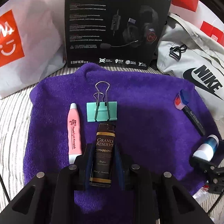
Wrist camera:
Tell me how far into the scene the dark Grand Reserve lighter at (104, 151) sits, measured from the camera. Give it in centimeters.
The camera is 11.3 centimeters from the dark Grand Reserve lighter at (104, 151).
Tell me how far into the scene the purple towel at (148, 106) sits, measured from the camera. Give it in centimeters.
About 18.1 centimeters from the camera.
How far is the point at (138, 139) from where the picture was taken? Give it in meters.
The camera is 0.142 meters from the point at (138, 139).
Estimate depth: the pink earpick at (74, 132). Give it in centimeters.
Roughly 12.0 centimeters from the viewpoint.
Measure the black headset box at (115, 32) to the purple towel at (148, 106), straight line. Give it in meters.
Best guess: 0.162 meters.
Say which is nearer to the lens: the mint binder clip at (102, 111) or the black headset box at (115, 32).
That's the mint binder clip.
